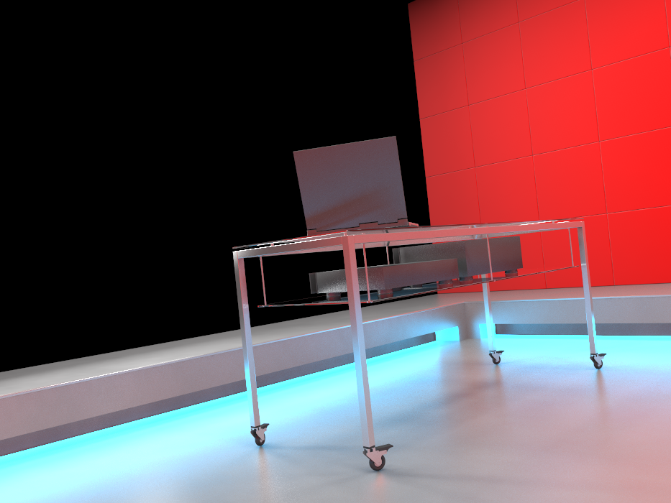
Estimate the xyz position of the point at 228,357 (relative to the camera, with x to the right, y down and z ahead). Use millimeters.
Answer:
(-495, 490, 2939)

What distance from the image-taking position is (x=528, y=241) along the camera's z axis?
4.82m

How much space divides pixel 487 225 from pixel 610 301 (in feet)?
4.97

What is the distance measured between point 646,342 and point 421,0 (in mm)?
3380

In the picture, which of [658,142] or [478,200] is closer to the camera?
[658,142]

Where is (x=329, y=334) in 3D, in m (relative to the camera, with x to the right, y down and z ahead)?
(-0.03, 0.44, 3.40)

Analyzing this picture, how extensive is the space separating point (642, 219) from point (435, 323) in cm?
156

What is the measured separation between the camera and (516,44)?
15.8ft

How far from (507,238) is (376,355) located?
59.1 inches

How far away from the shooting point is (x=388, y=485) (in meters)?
1.68

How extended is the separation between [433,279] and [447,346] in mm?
1835

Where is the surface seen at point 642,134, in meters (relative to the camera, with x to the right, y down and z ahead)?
(2.02, -0.77, 4.20)

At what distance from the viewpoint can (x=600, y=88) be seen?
4.38 meters

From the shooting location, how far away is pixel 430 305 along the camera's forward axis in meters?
4.35

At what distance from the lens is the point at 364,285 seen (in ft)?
7.18

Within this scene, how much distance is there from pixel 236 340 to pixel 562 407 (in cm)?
168

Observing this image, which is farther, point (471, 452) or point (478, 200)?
point (478, 200)

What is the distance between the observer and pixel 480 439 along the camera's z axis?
6.58 ft

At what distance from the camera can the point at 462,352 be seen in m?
3.75

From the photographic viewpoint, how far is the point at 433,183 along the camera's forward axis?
17.7 feet

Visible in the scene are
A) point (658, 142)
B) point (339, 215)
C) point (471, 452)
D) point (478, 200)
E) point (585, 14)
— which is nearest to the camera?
point (471, 452)

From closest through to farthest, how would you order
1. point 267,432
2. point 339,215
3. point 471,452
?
point 471,452, point 339,215, point 267,432
